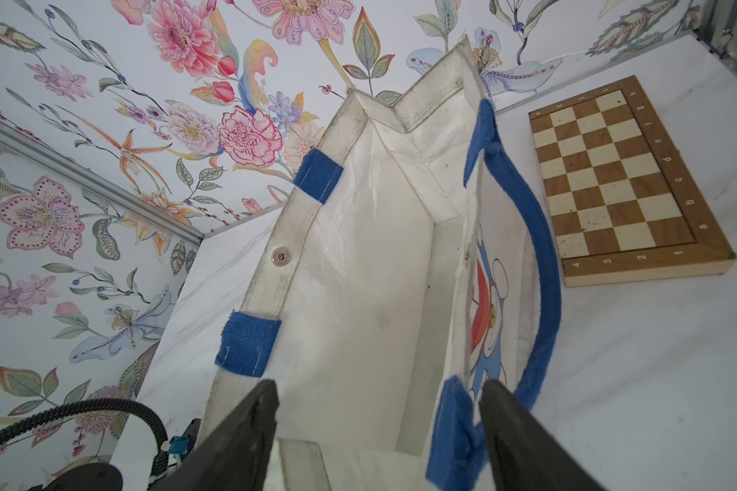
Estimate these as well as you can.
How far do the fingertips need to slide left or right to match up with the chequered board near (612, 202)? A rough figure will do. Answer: Probably 25 centimetres right.
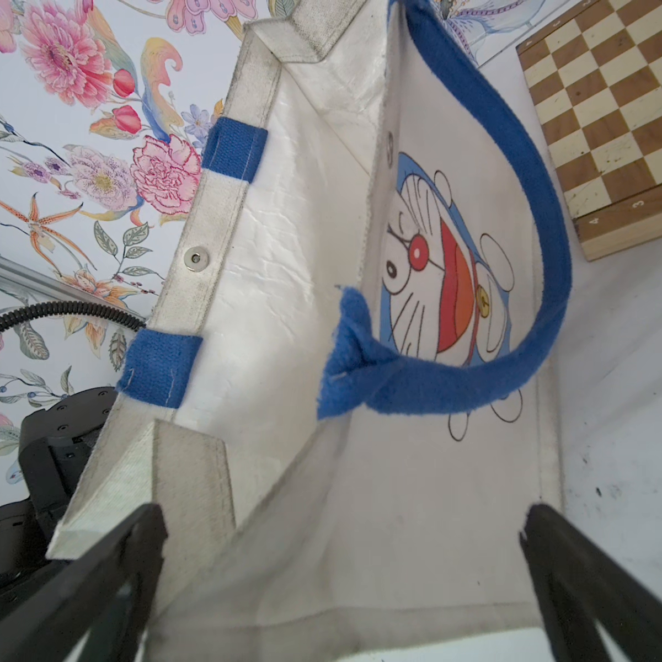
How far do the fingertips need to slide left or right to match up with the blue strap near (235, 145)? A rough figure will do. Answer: Probably 8 centimetres left.
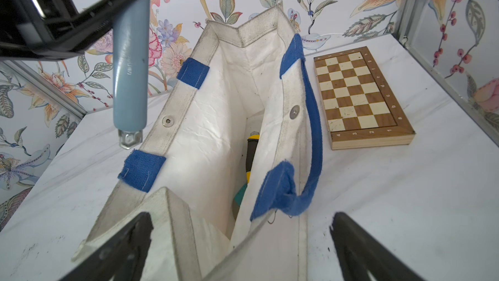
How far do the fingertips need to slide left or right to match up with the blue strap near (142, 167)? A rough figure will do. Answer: Probably 11 centimetres left.
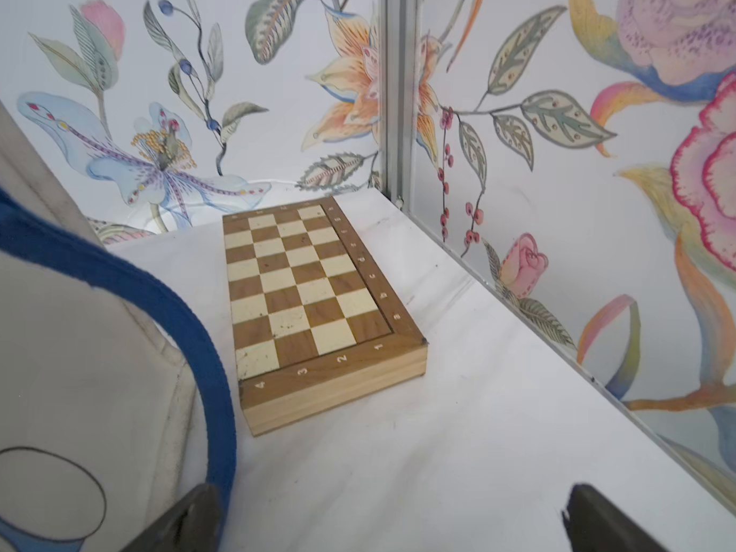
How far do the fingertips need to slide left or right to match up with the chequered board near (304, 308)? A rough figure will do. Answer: Probably 7 centimetres left.
